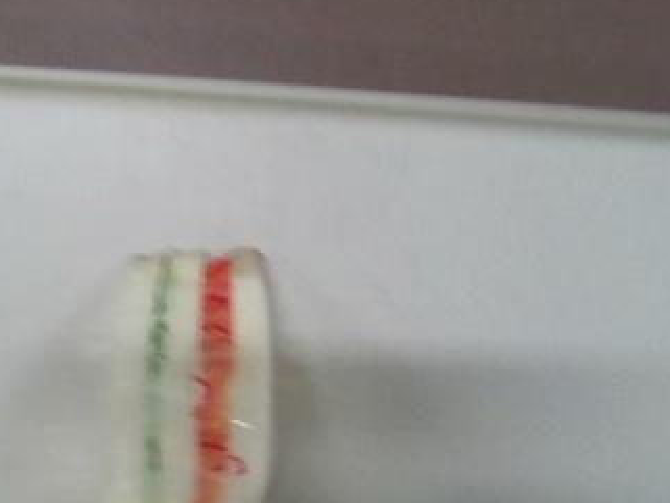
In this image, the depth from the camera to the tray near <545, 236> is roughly 316 mm.
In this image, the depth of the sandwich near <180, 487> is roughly 261 mm.
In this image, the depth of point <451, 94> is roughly 309 mm.
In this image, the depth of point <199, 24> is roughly 293 mm.
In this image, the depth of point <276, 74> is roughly 298 mm.
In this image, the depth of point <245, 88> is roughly 294 mm.
